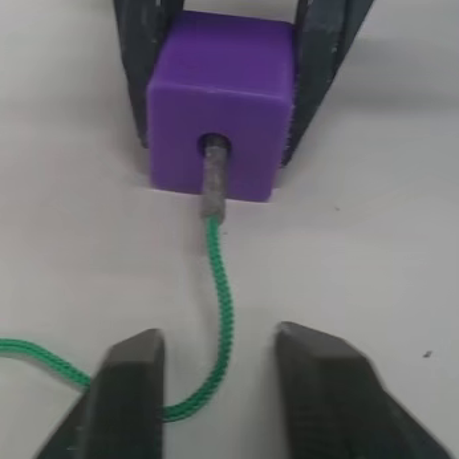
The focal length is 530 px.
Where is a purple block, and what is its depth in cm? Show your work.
Position in the image: (223, 70)
Endpoints: (148, 95), (291, 114)
Span in pixels = √((291 − 148)² + (114 − 95)²) = 144 px
Real span ≈ 2.9 cm
Distance from the camera = focal length × real span ÷ span in pixels = 530 × 2.9 ÷ 144 = 10.7 cm
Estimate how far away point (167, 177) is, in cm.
12.4
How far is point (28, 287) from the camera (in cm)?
11.4
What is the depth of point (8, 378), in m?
0.10
